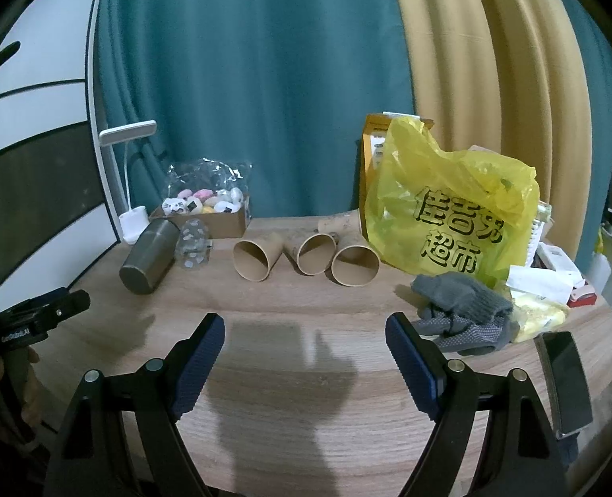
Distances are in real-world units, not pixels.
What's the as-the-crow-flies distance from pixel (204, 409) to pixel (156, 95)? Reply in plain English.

My estimate is 696 millimetres.

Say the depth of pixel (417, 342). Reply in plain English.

Depth: 82 millimetres.

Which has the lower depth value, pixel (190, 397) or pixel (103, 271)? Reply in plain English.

Pixel (190, 397) sits closer.

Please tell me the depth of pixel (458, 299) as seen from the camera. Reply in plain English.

Roughly 257 millimetres from the viewpoint.

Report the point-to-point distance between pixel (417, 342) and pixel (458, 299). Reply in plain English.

Somewhere around 230 millimetres.

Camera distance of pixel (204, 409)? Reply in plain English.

203 millimetres, roughly.

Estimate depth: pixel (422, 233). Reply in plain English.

375 millimetres, roughly.

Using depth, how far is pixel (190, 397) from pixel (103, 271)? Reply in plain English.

The distance is about 582 millimetres.

